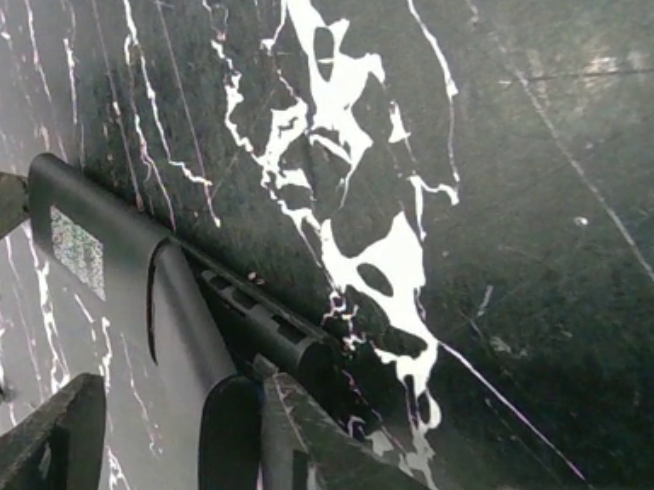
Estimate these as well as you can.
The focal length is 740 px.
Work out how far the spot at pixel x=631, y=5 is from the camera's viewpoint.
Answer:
9.7 centimeters
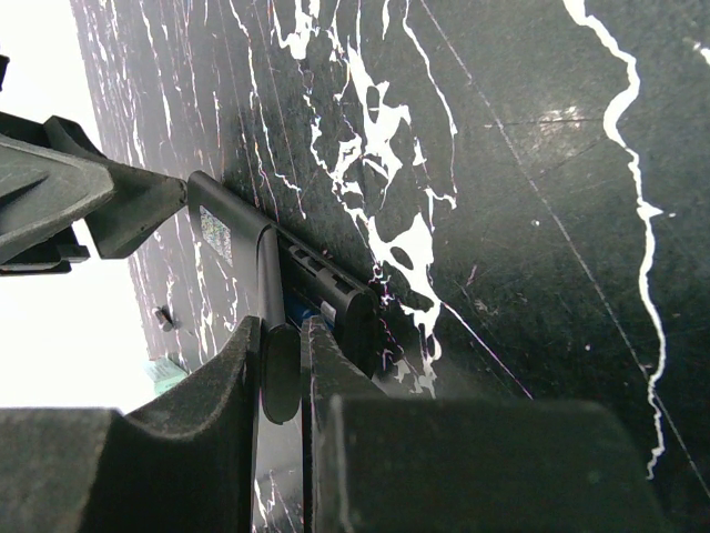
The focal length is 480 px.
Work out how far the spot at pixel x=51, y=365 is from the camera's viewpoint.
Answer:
60.7 centimeters
